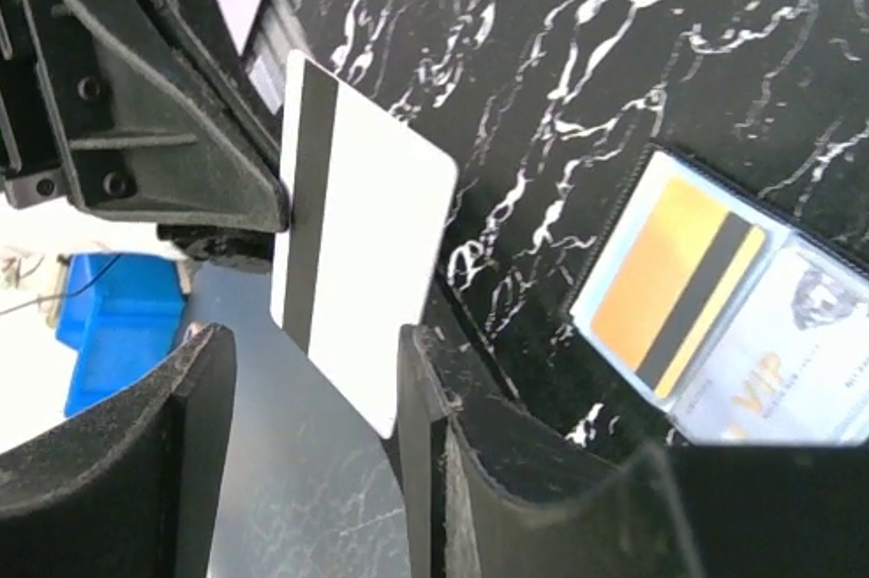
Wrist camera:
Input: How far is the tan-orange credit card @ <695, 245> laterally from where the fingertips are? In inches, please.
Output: 6 in to the right
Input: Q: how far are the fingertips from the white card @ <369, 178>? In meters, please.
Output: 0.04 m
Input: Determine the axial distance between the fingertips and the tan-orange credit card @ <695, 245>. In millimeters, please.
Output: 126 mm
